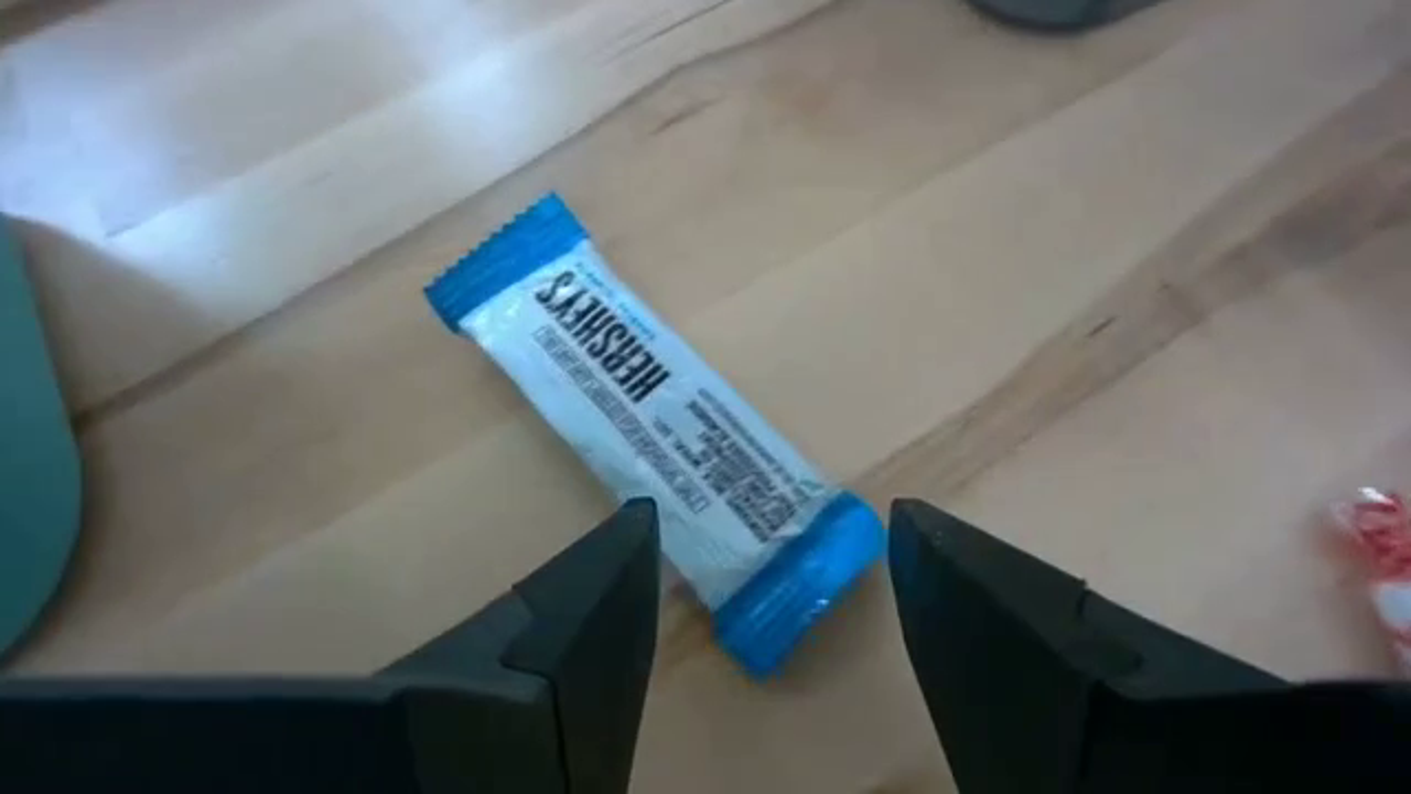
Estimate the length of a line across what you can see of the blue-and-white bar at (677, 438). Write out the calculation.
True span ≈ 9.5 cm
Opposite edges: (498, 230), (826, 612)
Apparent span = sqrt((826 - 498)^2 + (612 - 230)^2) = 503 px
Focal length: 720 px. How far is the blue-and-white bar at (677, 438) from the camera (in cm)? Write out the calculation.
Distance from the camera = focal length * true span / apparent span = 720 * 9.5 / 503 = 13.6 cm
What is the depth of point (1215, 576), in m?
0.12
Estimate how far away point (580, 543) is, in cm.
8.8
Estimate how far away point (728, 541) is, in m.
0.12
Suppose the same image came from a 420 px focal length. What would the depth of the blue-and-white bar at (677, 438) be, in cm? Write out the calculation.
Distance from the camera = focal length * true span / apparent span = 420 * 9.5 / 503 = 7.9 cm
